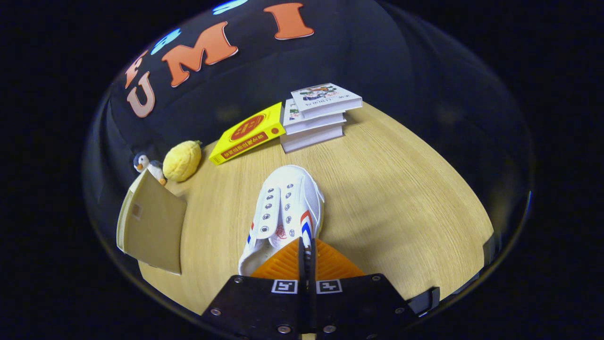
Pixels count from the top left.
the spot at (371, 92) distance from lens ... 57.5 centimeters
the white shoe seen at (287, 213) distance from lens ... 17.1 centimeters
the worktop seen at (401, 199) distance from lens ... 21.9 centimeters
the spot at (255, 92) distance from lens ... 53.4 centimeters
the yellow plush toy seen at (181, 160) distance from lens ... 39.4 centimeters
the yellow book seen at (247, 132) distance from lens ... 40.6 centimeters
